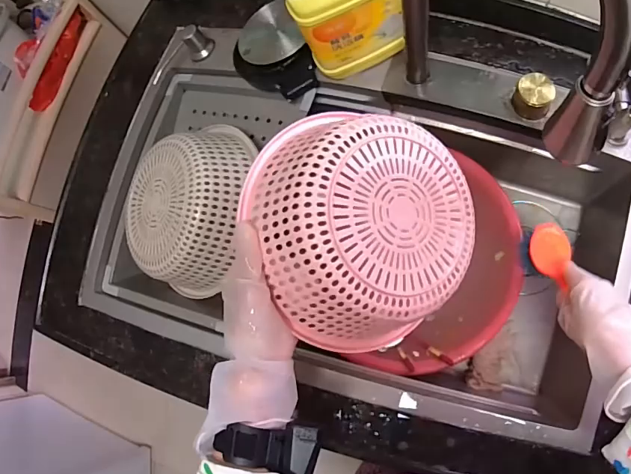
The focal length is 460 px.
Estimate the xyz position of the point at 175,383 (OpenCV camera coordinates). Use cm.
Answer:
(-20.0, 18.3, 58.5)

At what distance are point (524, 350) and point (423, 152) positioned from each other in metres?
0.417

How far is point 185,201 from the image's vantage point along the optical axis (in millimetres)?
544

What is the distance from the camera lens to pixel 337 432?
1.669 feet

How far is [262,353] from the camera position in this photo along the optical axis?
38.9 cm

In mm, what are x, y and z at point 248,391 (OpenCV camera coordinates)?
(-63, 128, 381)

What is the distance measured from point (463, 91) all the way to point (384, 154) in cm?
22.5

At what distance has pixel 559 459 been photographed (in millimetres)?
431

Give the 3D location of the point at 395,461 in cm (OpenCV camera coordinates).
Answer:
(8.3, 26.1, 48.7)

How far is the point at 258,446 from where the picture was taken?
1.211 feet

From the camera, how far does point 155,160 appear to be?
60.0 cm

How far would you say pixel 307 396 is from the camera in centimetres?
52.7

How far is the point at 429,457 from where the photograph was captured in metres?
0.476

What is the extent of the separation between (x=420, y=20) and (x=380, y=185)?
195 millimetres

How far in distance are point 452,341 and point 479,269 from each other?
4.18 inches

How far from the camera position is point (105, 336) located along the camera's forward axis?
0.623 m
